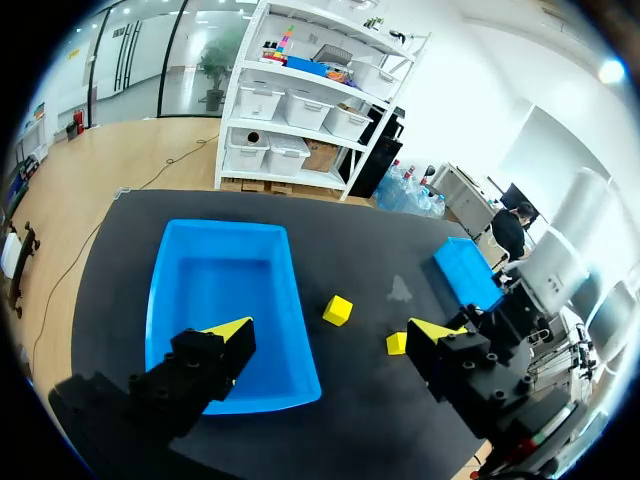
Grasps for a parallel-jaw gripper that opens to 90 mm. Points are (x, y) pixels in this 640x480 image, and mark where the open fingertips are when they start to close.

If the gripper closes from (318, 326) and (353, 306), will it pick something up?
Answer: Yes

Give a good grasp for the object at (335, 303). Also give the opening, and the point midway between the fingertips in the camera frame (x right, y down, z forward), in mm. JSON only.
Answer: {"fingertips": [[319, 305], [350, 320]], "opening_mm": 53, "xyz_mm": [8, 104, 307]}

